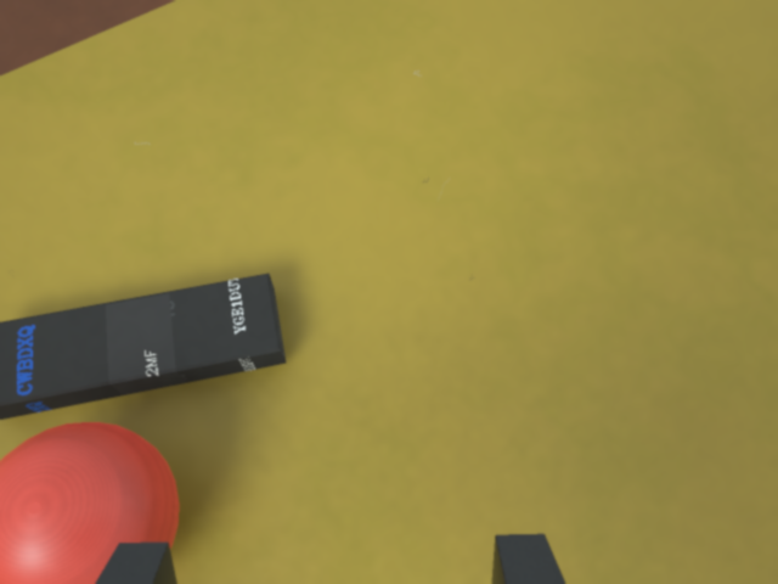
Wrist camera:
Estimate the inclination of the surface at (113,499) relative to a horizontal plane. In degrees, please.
About 36°
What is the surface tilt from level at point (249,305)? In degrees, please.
About 0°
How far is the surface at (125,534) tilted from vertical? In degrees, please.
About 40°
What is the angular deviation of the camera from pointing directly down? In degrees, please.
About 25°
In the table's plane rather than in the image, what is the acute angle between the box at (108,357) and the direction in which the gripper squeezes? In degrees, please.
About 11°
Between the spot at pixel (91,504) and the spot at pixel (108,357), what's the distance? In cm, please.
About 5.6 centimetres
